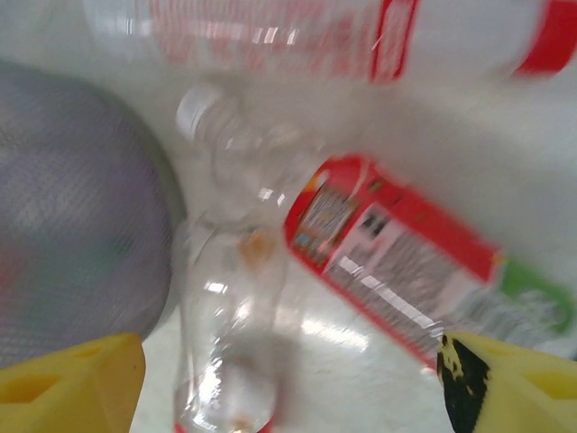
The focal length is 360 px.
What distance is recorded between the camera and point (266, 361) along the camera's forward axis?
24.0 cm

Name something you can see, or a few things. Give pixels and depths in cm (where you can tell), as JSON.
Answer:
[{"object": "red-labelled bottle", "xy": [397, 262], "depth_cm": 13.7}, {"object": "clear bottle", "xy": [225, 361]}]

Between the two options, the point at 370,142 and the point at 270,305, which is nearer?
the point at 370,142

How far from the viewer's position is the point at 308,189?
0.501ft

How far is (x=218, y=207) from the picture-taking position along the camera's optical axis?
22.7cm

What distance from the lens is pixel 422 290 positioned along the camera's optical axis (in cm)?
13.4

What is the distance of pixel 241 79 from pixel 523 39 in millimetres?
136

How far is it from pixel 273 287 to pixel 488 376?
163mm

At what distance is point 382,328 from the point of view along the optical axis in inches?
5.82

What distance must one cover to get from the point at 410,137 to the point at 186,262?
163 mm

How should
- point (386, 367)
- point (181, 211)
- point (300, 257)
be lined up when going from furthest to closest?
point (181, 211) → point (386, 367) → point (300, 257)

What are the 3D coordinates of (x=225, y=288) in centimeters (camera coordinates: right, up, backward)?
(-3.9, -4.7, -23.5)

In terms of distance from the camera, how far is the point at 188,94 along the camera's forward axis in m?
0.216

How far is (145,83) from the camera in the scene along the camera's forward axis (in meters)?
0.225

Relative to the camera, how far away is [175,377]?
27.3cm

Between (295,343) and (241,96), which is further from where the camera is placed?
(295,343)

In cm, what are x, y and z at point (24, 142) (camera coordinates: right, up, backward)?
(-11.4, 3.3, -15.5)

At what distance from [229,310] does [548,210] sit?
0.189 metres
